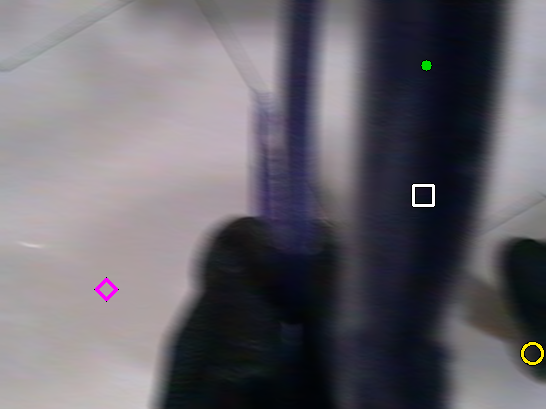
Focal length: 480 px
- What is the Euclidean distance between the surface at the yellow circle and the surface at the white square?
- ~63.6 cm
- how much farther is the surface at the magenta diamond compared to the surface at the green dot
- Depth difference is 55.6 cm.
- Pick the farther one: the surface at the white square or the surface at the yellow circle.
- The more distant is the surface at the yellow circle.
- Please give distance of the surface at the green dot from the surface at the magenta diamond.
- Best guess: 63.4 cm.
